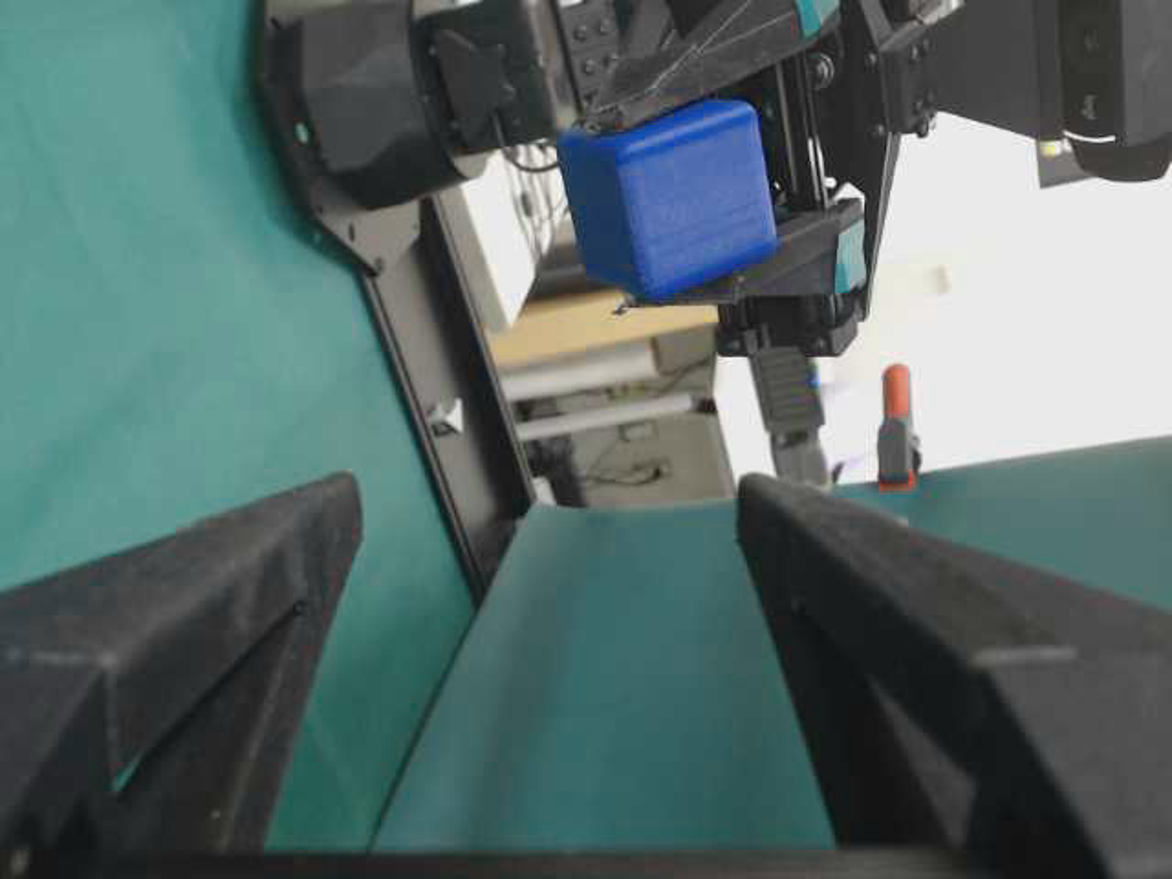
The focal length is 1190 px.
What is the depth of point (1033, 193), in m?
2.553
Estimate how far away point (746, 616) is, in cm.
78.5
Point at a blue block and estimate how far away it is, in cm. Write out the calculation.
Pixel: (669, 196)
Edge pixels: (576, 226), (767, 183)
Apparent size = √((767 - 576)² + (226 - 183)²) = 196 px
Real size ≈ 4.9 cm
Distance = focal length × real size / apparent size = 1190 × 4.9 / 196 = 29.8 cm
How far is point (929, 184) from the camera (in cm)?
256.6
